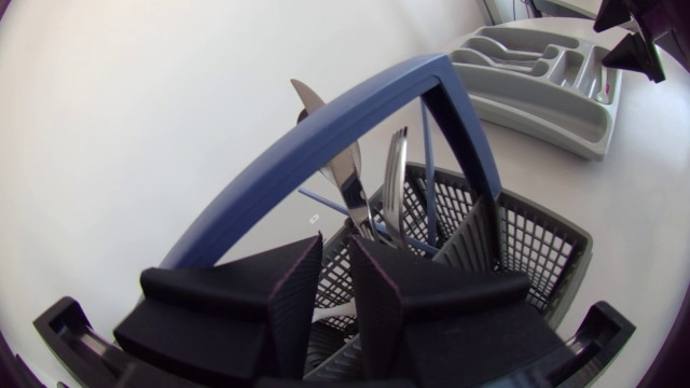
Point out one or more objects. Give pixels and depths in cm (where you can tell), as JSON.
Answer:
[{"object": "steel table knife", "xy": [343, 177], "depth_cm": 16.1}, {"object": "steel fork", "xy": [396, 184]}]

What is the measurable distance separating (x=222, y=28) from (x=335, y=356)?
2.139 feet

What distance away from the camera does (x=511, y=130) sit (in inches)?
10.74

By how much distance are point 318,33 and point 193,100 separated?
14.49 inches

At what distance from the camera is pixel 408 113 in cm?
46.5

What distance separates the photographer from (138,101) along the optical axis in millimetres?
439

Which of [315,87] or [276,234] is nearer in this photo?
[276,234]

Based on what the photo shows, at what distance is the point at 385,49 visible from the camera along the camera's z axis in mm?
670

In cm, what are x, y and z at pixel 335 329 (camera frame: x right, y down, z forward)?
(0.1, 14.4, 19.7)

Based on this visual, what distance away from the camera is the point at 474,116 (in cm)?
8.7

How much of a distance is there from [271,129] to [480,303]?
2.052 feet

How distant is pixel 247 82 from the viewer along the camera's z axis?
55.0cm

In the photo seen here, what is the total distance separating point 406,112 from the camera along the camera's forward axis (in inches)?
18.51

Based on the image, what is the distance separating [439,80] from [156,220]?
72.2 centimetres

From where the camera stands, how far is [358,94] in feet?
0.226

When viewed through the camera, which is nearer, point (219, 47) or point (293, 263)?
point (293, 263)

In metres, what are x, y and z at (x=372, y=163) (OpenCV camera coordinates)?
(0.066, -0.022, 0.424)

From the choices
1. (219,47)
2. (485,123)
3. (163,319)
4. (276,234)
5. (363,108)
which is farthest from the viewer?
(219,47)
